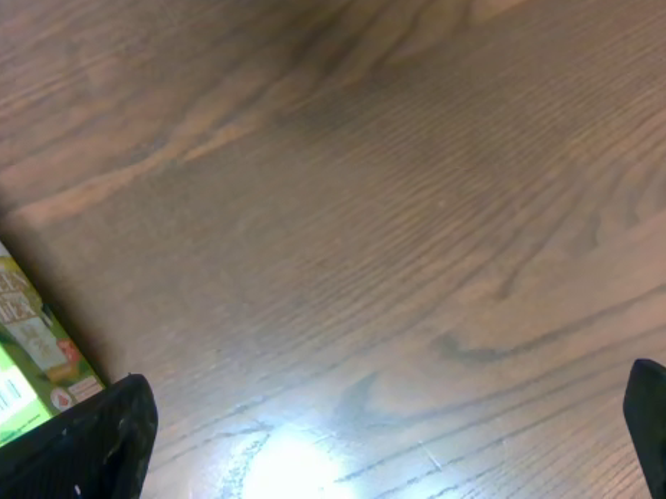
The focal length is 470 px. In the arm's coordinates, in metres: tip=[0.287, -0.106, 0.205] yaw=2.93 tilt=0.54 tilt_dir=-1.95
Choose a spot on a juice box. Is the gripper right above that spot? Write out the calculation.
Juice box: pixel (7, 371)
Spot straight below the gripper: (348, 323)
Error right in the image ≈ -0.175 m
Error up in the image ≈ -0.020 m
Image right, in the arm's axes = (cos(yaw), sin(yaw)) = (cos(2.93), sin(2.93)) = (-0.978, 0.210)
Image up, in the arm's axes = (-sin(yaw), cos(yaw)) = (-0.210, -0.978)
Move = error right × image right + error up × image up = -0.175 × (-0.978, 0.210) + (-0.020) × (-0.210, -0.978) = (0.175, -0.017) m
Goal = tip + move = (0.287, -0.106) + (0.175, -0.017) = (0.462, -0.123) m
Distance to move = √(0.175² + (-0.017)²) = 0.176 m
Lined up (within 0.02 m)? 0.176 ≥ 0.02, so no
